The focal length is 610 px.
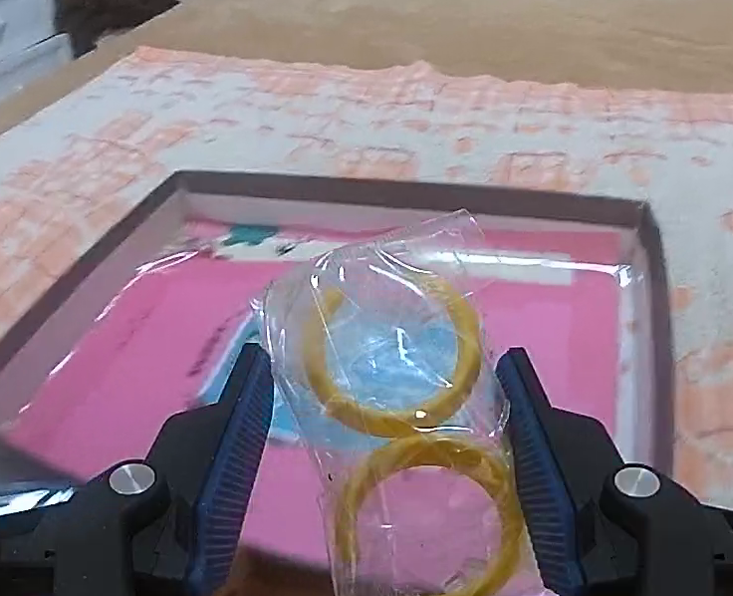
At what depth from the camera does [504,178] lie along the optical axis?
1.314 feet

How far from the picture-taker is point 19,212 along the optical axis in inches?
17.82

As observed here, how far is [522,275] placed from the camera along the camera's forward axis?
326 millimetres

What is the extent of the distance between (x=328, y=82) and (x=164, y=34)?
1.478 feet

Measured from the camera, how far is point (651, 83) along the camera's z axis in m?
0.522

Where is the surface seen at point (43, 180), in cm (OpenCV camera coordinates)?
(-29.5, -9.7, 49.4)

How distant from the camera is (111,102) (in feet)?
2.070

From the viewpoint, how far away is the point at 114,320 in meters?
0.338

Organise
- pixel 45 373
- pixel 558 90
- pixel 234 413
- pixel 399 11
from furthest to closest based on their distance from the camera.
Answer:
1. pixel 399 11
2. pixel 558 90
3. pixel 45 373
4. pixel 234 413

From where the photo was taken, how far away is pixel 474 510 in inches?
4.82

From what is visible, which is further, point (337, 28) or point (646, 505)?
point (337, 28)

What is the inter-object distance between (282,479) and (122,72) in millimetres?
661

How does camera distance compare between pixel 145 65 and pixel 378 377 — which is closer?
pixel 378 377

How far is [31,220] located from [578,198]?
1.336ft

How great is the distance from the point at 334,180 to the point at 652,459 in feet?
0.795

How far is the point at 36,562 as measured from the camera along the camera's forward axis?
66 mm

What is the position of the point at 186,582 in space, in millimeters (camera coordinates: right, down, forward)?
(-22, 35, 67)

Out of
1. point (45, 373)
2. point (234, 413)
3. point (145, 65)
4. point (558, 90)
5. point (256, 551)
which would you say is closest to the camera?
point (234, 413)

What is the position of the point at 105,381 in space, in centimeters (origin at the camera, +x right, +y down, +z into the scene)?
(-13.7, 4.7, 30.0)

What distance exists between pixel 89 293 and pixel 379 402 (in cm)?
26.8

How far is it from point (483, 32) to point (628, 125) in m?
0.325

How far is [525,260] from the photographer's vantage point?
13.18 inches

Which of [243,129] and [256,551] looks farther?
[243,129]
